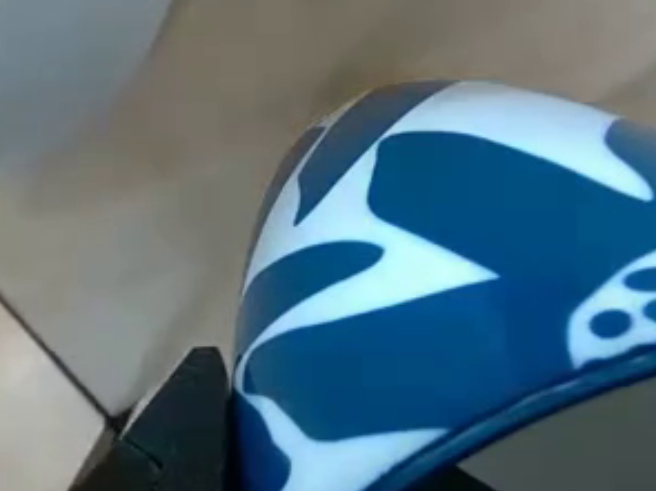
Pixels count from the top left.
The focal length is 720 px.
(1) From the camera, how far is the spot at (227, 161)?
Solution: about 6.7 in
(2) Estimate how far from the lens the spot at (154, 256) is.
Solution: about 7.1 in
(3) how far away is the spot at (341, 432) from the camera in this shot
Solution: about 2.7 in
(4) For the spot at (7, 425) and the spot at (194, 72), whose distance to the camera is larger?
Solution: the spot at (7, 425)
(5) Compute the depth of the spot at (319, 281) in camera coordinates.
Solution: about 3.4 in
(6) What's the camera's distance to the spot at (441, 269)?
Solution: about 3.1 in
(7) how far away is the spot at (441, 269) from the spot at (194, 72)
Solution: about 4.1 in
